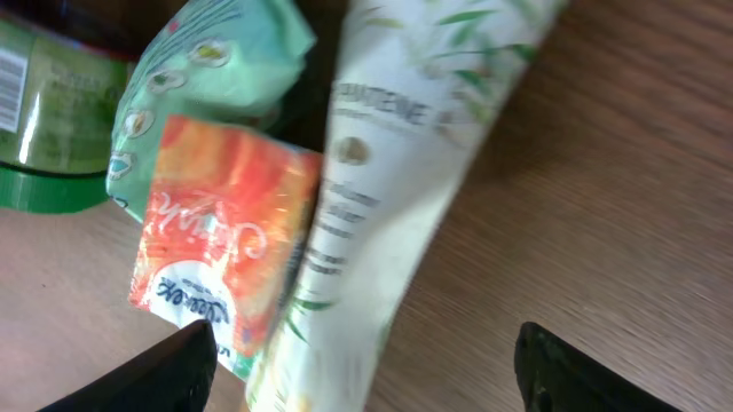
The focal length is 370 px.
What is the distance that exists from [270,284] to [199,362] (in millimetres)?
38

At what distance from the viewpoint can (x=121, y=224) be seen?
0.227 meters

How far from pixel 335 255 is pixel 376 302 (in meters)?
0.021

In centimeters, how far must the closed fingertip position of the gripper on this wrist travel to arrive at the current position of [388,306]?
2.7

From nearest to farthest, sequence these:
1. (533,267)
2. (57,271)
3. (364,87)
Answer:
1. (364,87)
2. (533,267)
3. (57,271)

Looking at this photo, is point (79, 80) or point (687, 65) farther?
point (79, 80)

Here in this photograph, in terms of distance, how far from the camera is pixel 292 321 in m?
0.121

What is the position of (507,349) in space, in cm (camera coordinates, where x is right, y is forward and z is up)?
(5.7, 14.6, -5.7)

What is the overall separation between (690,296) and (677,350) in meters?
0.019

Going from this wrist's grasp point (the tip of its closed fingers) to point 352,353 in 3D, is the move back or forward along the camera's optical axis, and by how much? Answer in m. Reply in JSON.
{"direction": "forward", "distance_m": 0.024}

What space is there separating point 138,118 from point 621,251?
0.562 feet

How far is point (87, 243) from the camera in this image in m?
0.245

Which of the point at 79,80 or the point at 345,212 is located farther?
the point at 79,80

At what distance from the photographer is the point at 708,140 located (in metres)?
0.112

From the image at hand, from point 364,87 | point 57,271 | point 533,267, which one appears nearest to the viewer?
point 364,87

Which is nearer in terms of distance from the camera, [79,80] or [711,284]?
[711,284]

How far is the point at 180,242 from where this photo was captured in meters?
0.129

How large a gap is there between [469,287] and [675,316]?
0.219 ft

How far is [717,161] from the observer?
112mm

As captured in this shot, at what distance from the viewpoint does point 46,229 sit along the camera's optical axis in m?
0.260

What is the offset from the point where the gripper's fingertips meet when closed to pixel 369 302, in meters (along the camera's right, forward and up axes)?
(0.002, 0.023, 0.004)

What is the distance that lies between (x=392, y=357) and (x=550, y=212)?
9.2cm

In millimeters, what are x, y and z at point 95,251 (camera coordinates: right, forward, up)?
(-176, 243, -31)

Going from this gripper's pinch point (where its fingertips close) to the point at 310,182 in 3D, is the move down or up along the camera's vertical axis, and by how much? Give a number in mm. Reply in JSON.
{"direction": "up", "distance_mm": 42}

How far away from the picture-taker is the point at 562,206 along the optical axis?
13.0 centimetres

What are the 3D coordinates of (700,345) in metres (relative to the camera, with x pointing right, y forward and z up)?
(0.111, 0.121, -0.046)

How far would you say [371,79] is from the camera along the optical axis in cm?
10.8
